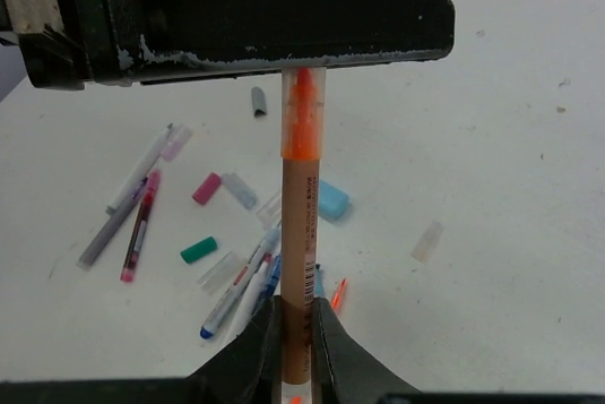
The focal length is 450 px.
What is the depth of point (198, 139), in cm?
44.4
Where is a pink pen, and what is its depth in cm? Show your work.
Position in the image: (153, 180)
Edges: (125, 282), (155, 170)
Apparent size = sqrt((155 - 125)**2 + (282 - 170)**2) = 116 px
Actual size ~ 11.4 cm
Depth = focal length * actual size / apparent size = 450 * 11.4 / 116 = 44.2 cm
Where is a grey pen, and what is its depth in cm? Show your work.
Position in the image: (101, 241)
Edges: (81, 267), (146, 177)
Apparent size = sqrt((146 - 81)**2 + (267 - 177)**2) = 111 px
Actual size ~ 10.4 cm
Depth = focal length * actual size / apparent size = 450 * 10.4 / 111 = 42.2 cm
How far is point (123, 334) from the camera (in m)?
0.379
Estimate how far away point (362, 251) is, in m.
0.354
